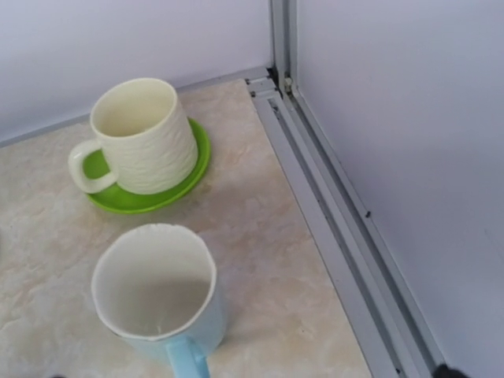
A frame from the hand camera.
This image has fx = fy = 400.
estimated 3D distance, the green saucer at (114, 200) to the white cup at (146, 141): 0.091 meters
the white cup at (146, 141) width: 0.127 meters
